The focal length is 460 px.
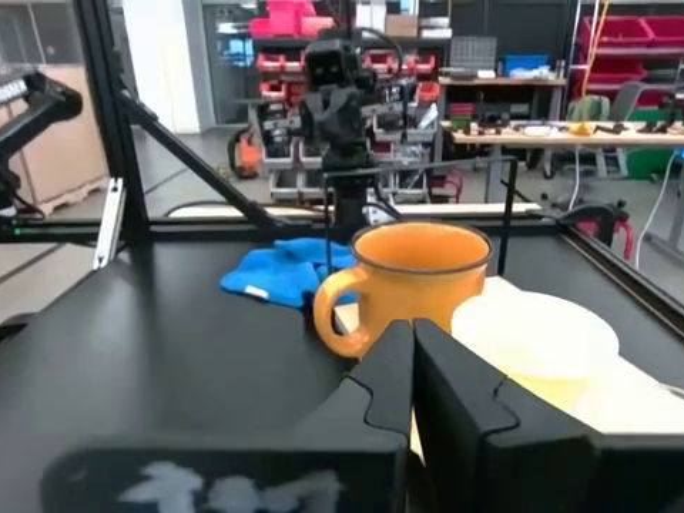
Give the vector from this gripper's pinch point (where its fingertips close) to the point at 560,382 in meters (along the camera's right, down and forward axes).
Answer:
(0.089, 0.042, 0.106)

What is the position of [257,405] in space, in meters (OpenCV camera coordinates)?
(-0.072, 0.127, 0.395)

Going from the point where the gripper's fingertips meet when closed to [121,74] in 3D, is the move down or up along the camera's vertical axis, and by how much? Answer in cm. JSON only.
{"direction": "up", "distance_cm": 28.3}

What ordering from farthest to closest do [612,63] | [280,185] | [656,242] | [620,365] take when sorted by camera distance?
[612,63]
[656,242]
[280,185]
[620,365]

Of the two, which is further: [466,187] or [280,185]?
[466,187]

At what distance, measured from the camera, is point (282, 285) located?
0.582 meters

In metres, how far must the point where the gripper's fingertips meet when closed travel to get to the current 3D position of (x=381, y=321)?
0.237

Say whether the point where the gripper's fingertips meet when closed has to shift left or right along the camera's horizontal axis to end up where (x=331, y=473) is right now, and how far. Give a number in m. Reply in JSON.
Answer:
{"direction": "left", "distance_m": 0.017}

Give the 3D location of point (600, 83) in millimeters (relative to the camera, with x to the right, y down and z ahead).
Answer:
(2087, -1396, 3585)

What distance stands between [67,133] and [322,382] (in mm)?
3812

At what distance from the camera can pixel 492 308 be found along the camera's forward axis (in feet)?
0.883

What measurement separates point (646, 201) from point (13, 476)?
12.427 ft

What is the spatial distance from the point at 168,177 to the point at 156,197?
10.98 inches

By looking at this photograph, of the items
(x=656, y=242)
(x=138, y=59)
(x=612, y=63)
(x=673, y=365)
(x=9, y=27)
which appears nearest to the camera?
(x=673, y=365)

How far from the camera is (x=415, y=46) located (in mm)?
2106

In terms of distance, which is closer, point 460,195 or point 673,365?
point 673,365

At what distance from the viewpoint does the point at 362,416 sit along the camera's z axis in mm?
61

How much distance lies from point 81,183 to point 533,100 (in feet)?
11.907

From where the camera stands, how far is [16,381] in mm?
433

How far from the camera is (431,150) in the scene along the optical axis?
2283 millimetres

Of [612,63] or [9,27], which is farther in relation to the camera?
[9,27]

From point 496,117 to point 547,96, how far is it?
1.440 metres

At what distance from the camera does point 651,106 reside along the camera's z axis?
3.240m

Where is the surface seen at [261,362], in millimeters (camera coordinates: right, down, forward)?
(-78, 103, 450)

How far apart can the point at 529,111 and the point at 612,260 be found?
3.467 meters

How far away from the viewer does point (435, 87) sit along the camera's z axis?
2.103m

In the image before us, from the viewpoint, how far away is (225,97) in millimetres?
4877
